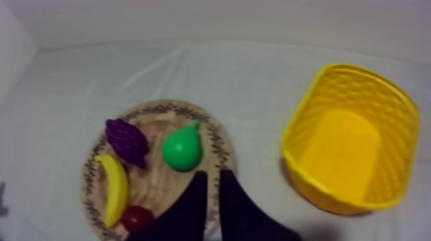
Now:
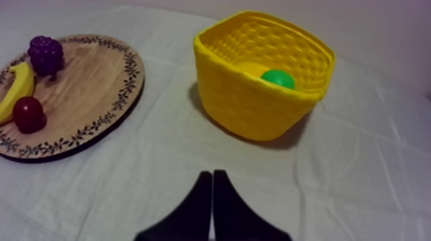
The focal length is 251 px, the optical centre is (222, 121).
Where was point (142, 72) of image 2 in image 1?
[232, 152]
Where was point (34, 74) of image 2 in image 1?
[122, 161]
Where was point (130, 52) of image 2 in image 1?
[212, 124]
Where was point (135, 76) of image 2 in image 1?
[225, 159]
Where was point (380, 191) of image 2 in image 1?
out of view
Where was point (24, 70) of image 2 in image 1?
[112, 167]
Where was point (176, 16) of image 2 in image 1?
[246, 48]
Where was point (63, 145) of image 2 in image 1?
out of view
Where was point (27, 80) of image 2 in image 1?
[121, 180]
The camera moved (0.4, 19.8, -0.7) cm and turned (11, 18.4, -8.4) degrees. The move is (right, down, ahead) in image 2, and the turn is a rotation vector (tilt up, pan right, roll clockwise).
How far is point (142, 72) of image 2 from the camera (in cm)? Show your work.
Same point in image 1: (232, 152)
Lens distortion: too large to triangulate
Estimated depth ≈ 38.0 cm
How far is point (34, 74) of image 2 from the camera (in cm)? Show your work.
Same point in image 1: (122, 161)
Lens distortion: too large to triangulate
Estimated depth ≈ 34.7 cm
